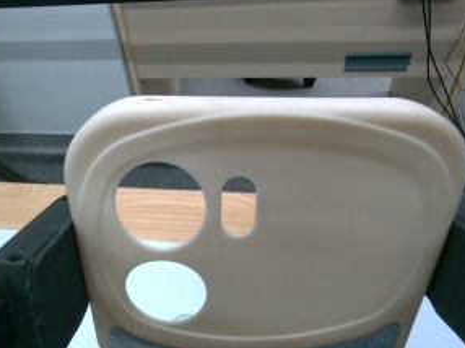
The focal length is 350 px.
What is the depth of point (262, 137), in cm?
6.8
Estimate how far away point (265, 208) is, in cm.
7.4
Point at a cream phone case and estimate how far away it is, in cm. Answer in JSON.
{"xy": [330, 231], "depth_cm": 7.5}
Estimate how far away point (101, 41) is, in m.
1.300
